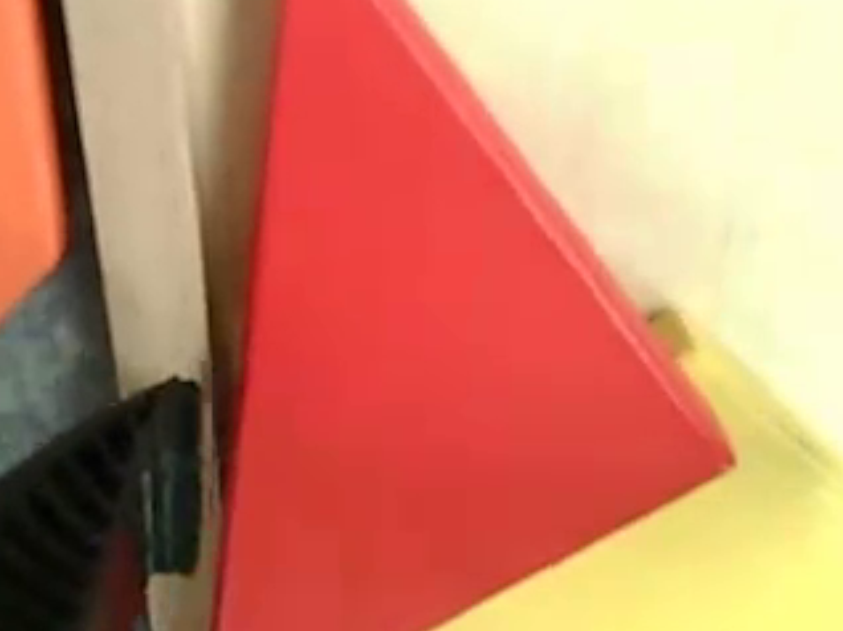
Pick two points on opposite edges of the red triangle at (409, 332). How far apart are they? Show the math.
Physical span ≈ 3.9 cm
Opposite edges: (249, 315), (668, 360)
Apparent span = √((668 - 249)² + (360 - 315)²) = 421 px
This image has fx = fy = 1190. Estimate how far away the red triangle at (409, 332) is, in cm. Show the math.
Depth = focal length × physical span / apparent span = 1190 × 3.9 / 421 = 11.0 cm
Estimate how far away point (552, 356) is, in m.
0.11
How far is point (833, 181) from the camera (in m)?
0.12
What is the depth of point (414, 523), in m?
0.12
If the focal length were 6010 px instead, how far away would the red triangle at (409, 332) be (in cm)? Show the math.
Depth = focal length × physical span / apparent span = 6010 × 3.9 / 421 = 55.7 cm
